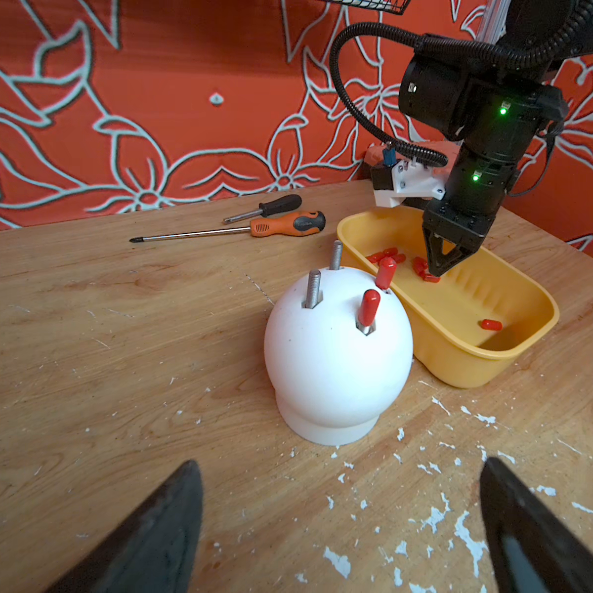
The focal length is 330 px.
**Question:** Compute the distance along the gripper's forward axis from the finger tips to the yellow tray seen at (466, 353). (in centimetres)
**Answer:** 17.4

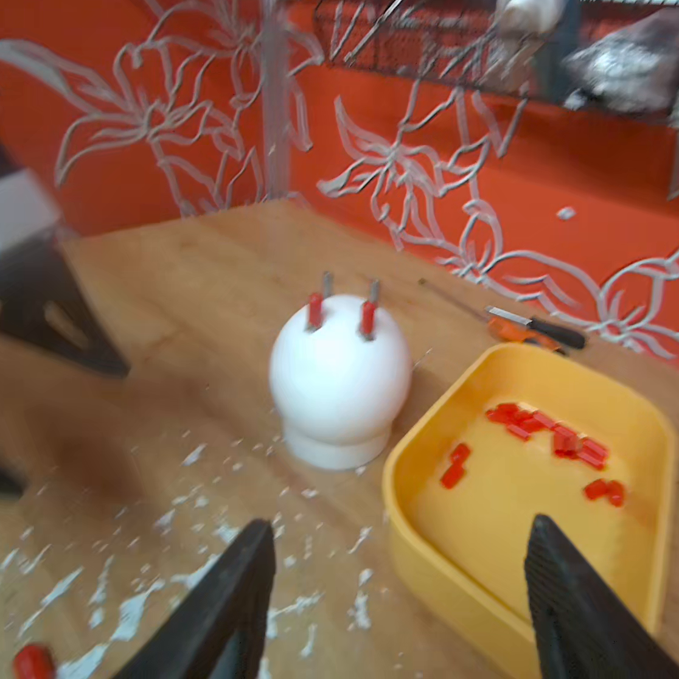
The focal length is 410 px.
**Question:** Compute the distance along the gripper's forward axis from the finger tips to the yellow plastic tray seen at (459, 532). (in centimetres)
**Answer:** 14.1

